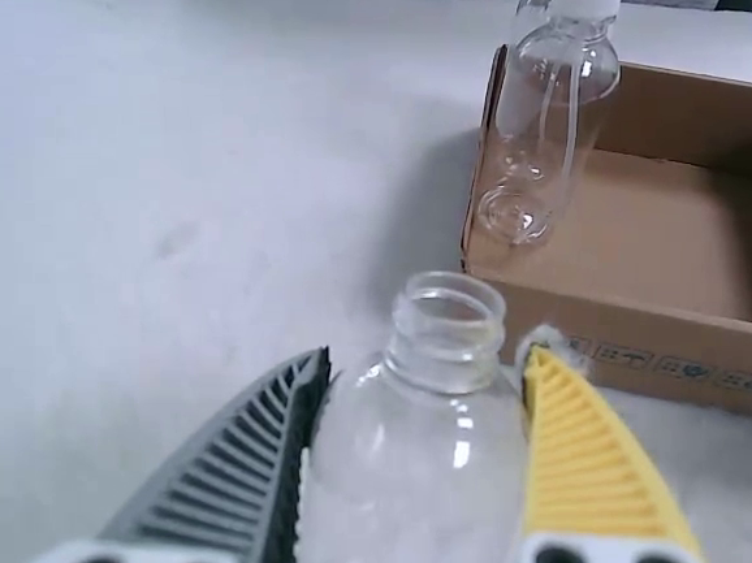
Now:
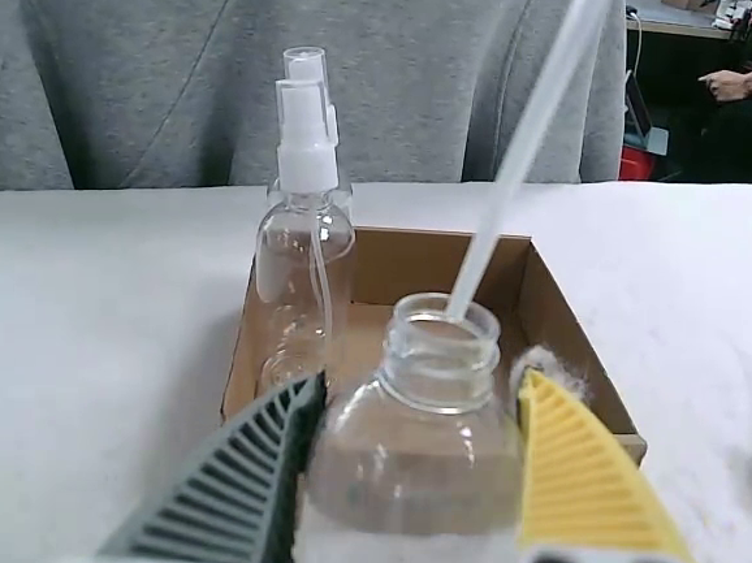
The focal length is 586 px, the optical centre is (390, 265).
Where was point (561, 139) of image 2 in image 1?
out of view
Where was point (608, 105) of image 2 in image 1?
out of view
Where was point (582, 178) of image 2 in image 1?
out of view
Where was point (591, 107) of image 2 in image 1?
out of view
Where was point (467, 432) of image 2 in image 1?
moved
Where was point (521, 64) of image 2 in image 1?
out of view
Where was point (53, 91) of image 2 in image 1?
out of view
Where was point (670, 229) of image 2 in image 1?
out of view
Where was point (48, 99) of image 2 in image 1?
out of view
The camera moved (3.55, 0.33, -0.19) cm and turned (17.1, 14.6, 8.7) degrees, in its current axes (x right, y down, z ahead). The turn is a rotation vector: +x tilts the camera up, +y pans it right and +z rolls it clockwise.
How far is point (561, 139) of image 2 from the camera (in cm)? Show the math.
In image 1: out of view, so can't triangulate
Depth by eye: about 52.9 cm
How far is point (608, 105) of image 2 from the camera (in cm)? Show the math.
In image 1: out of view, so can't triangulate
Depth by eye: about 52.6 cm
